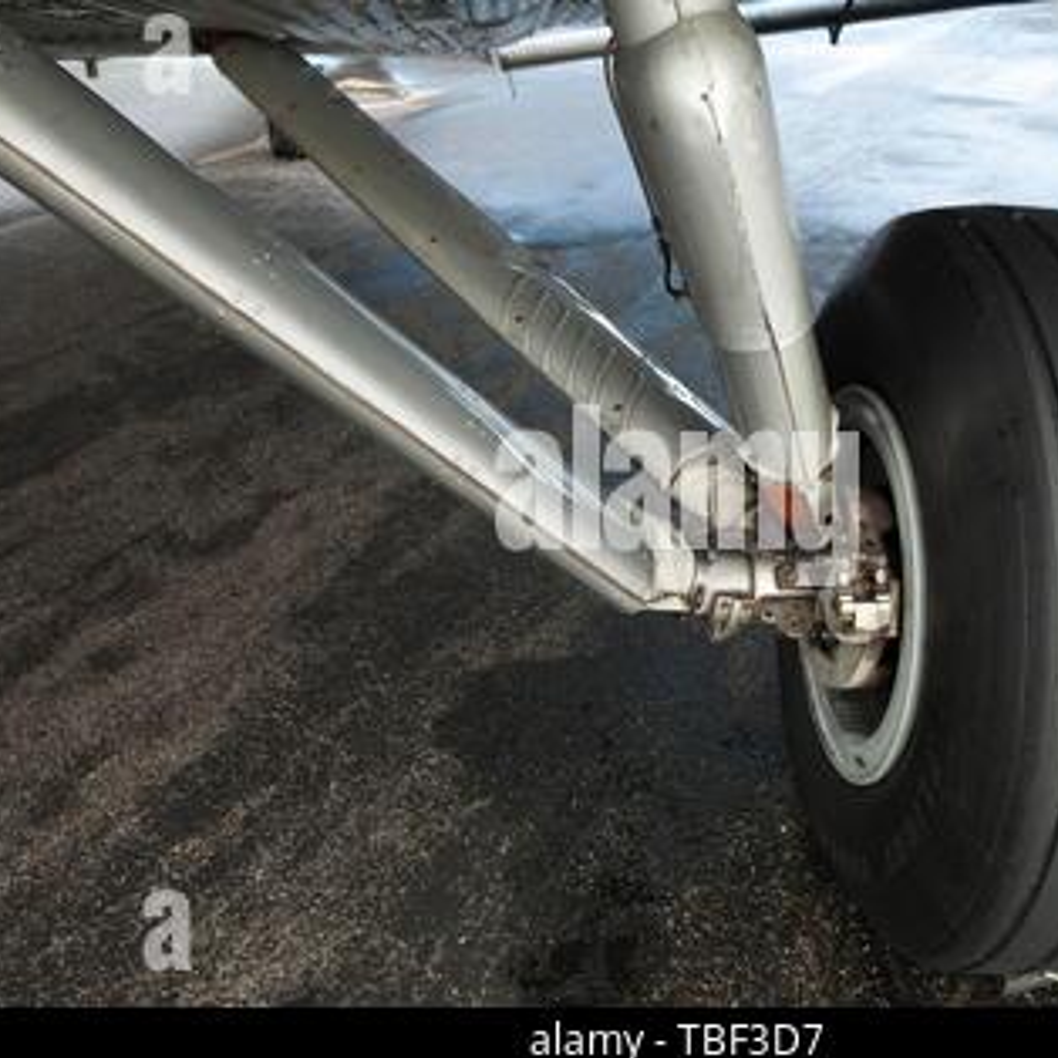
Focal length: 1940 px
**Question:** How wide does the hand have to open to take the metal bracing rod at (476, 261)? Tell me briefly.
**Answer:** 0.3 ft or so.

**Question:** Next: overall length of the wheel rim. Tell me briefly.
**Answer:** 1.3 ft end to end.

